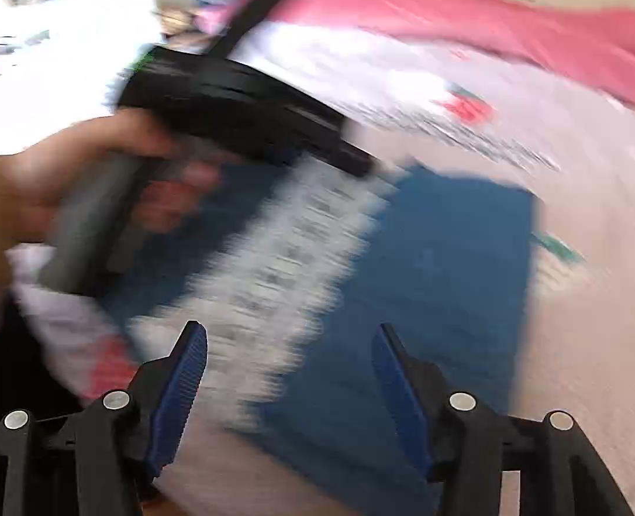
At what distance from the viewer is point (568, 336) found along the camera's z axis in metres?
0.171

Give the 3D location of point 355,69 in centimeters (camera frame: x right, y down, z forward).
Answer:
(6.4, -29.5, 51.0)

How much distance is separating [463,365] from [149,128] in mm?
183

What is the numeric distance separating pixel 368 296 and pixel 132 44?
6.215 ft

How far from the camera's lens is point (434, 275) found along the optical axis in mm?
182

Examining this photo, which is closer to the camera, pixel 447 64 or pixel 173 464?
pixel 173 464

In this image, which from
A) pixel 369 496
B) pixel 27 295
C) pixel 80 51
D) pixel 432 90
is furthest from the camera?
pixel 80 51

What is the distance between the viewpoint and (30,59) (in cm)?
99.3

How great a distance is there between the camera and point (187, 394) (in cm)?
9.4

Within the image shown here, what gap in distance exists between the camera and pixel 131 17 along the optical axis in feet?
4.330

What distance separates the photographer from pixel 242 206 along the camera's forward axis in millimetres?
241

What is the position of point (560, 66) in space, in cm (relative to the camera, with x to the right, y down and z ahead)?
(48.4, -36.0, 50.6)

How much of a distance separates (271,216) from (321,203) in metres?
0.033

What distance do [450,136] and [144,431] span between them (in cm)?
37.1

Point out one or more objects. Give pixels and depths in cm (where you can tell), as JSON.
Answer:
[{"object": "lace band", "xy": [293, 254]}, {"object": "pants", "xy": [439, 278], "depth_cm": 17.9}]

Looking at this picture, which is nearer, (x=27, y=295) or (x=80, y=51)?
(x=27, y=295)

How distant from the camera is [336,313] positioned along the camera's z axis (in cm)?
17.7

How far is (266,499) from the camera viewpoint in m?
0.150
